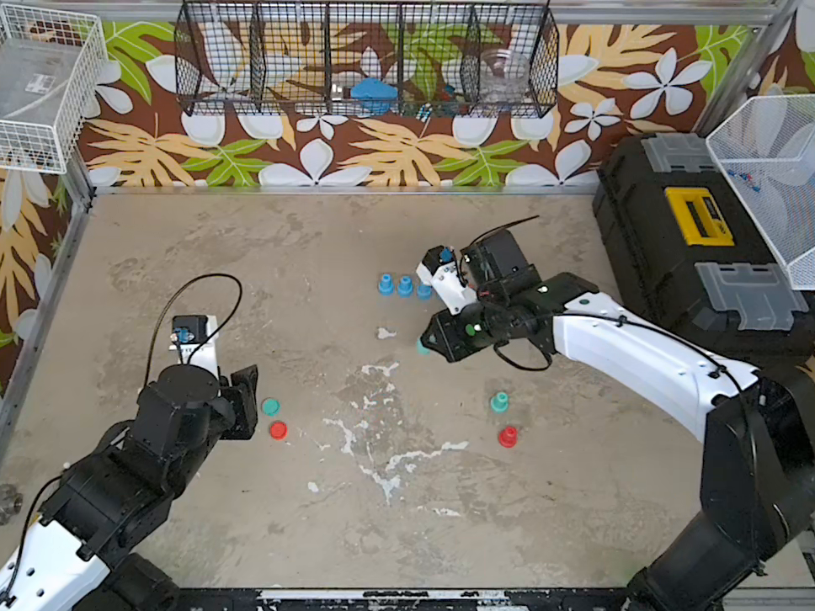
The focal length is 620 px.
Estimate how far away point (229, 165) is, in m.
1.230
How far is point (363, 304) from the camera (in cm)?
107.2
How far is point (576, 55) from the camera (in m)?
1.032
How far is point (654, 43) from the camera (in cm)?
101.8
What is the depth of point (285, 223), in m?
1.184
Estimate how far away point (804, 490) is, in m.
0.472
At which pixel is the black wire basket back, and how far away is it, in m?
(369, 49), 1.034 m
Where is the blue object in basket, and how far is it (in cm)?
(375, 93), 96.5 cm
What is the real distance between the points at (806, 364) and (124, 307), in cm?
107.6
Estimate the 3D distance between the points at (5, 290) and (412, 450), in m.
0.697
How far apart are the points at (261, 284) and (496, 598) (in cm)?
60.2
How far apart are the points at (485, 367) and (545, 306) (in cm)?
37.5
